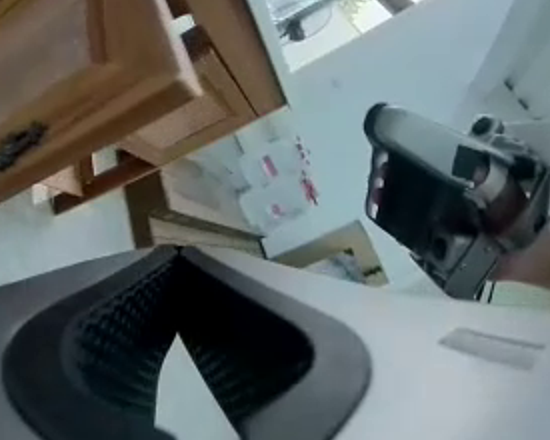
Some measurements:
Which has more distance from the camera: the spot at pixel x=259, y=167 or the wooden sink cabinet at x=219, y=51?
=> The spot at pixel x=259, y=167 is the farther one.
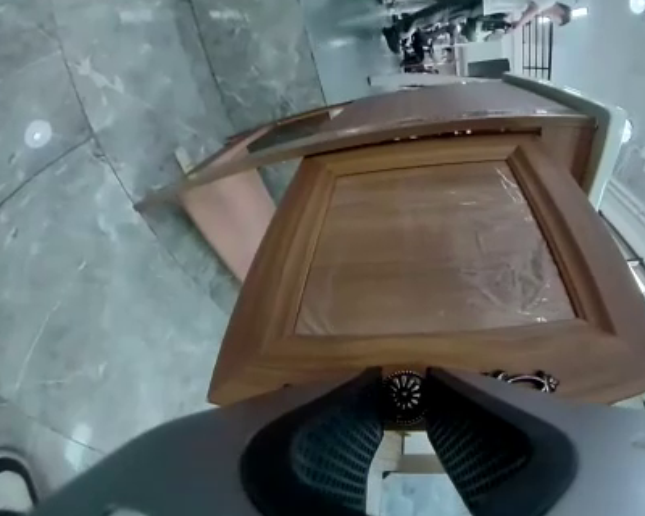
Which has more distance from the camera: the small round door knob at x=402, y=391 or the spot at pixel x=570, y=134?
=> The spot at pixel x=570, y=134 is the farther one.
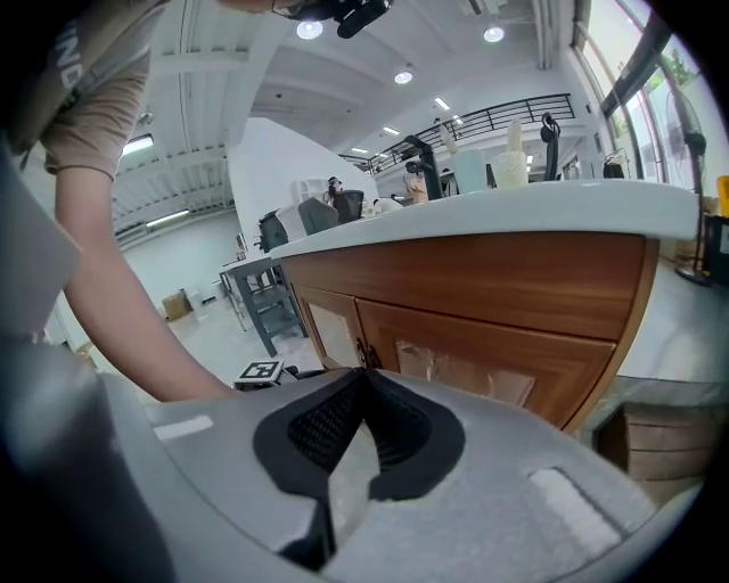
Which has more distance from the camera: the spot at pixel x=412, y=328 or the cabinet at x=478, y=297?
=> The spot at pixel x=412, y=328 is the farther one.
